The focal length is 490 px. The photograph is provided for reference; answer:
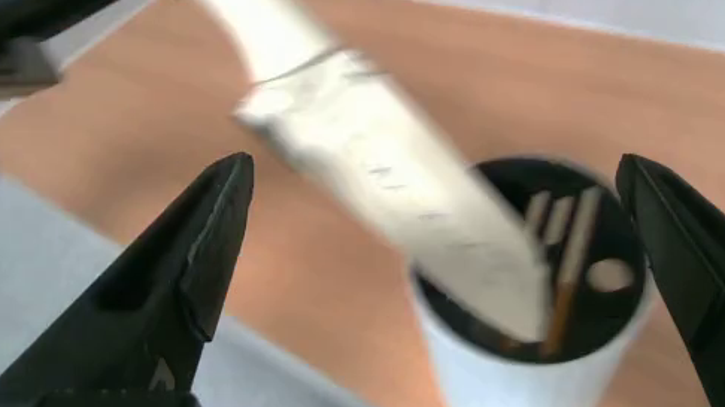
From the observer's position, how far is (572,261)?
0.278 meters

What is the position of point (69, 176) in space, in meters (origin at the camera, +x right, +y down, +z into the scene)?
(-0.478, -0.045, 0.833)

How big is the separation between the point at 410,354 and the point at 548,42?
1.777 feet

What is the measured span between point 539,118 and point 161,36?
81.8cm

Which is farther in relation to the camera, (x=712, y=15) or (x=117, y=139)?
(x=117, y=139)

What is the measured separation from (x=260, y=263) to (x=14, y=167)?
22.82 inches

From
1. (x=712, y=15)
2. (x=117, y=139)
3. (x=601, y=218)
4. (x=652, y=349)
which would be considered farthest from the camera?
(x=117, y=139)

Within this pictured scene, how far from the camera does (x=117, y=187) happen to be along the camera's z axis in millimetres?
781

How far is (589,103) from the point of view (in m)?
0.656

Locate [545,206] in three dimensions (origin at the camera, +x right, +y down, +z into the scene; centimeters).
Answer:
(12.0, 0.2, 31.0)

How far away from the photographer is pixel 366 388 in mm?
490

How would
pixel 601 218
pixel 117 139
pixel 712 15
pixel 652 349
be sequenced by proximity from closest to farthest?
1. pixel 601 218
2. pixel 652 349
3. pixel 712 15
4. pixel 117 139

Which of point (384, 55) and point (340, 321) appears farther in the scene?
point (384, 55)

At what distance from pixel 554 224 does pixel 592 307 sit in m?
0.057

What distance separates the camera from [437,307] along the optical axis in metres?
0.286

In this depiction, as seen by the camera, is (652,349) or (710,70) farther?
(710,70)

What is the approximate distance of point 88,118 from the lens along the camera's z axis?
0.932 m

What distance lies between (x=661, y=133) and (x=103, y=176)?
82.5 centimetres

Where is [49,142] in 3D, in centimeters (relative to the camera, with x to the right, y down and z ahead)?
(-56.2, -11.2, 91.6)

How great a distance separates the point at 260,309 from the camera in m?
0.576

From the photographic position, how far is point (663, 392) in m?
0.418

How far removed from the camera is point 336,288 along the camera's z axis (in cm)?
56.7

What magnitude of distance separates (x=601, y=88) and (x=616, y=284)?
0.497 meters
